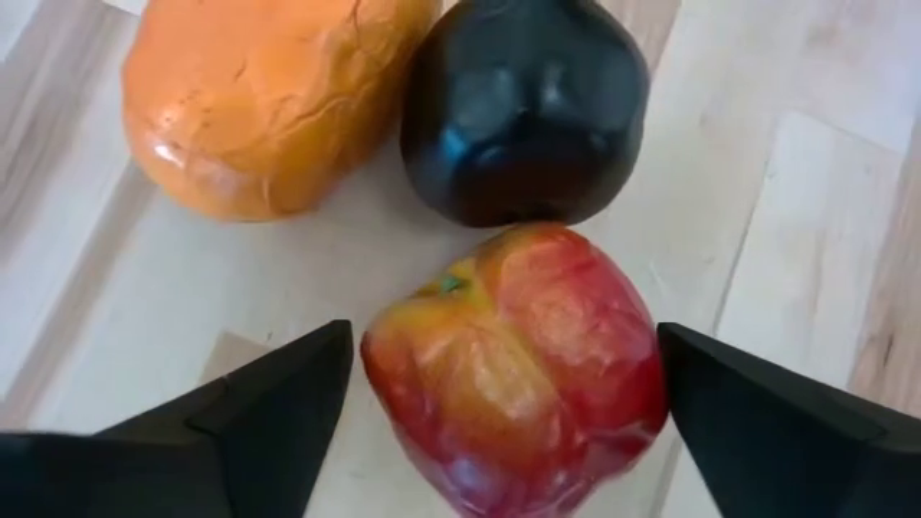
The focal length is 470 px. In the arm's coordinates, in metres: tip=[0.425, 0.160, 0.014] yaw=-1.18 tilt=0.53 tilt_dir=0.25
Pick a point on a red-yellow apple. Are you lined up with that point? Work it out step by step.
Red-yellow apple: at (520, 366)
Going straight down, the gripper lands at: (507, 338)
Gap right in the image ≈ -0.001 m
Gap up in the image ≈ -0.005 m
Image right, in the arm's axes = (cos(yaw), sin(yaw)) = (cos(-1.18), sin(-1.18)) = (0.381, -0.925)
Image up, in the arm's axes = (-sin(yaw), cos(yaw)) = (0.925, 0.381)
Move = gap right × image right + gap up × image up = -0.001 × (0.381, -0.925) + (-0.005) × (0.925, 0.381) = (-0.005, -0.001) m
New position = tip + move = (0.425, 0.160) + (-0.005, -0.001) = (0.420, 0.159) m
Distance to move = √((-0.005)² + (-0.001)²) = 0.005 m
Lined up (within 0.02 m)? 0.005 < 0.02, so yes
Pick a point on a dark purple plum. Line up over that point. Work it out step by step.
Dark purple plum: at (525, 107)
Going straight down, the gripper lands at: (507, 338)
Gap right in the image ≈ 0.000 m
Gap up in the image ≈ 0.045 m
Image right, in the arm's axes = (cos(yaw), sin(yaw)) = (cos(-1.18), sin(-1.18)) = (0.381, -0.925)
Image up, in the arm's axes = (-sin(yaw), cos(yaw)) = (0.925, 0.381)
Move = gap right × image right + gap up × image up = 0.000 × (0.381, -0.925) + 0.045 × (0.925, 0.381) = (0.042, 0.017) m
New position = tip + move = (0.425, 0.160) + (0.042, 0.017) = (0.467, 0.177) m
Distance to move = √(0.042² + 0.017²) = 0.045 m
Already lined up (within 0.02 m)? 0.045 ≥ 0.02, so no
